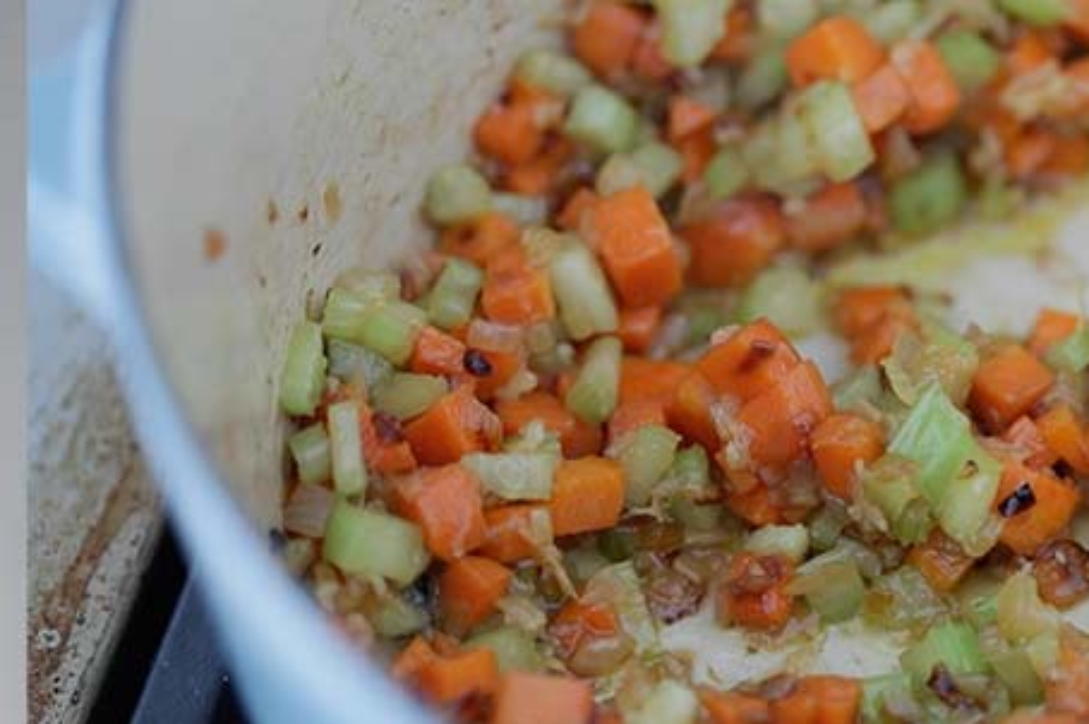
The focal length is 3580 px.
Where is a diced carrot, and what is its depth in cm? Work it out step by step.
Pixel: (634, 248)
Edges: (610, 195), (660, 303)
Size in pixels = √((660 − 610)² + (303 − 195)²) = 119 px
Physical size ≈ 1.4 cm
Depth = focal length × physical size / size in pixels = 3580 × 1.4 / 119 = 42.1 cm
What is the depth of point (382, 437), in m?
0.375
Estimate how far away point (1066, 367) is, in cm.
40.6
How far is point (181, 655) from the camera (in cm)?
38.7
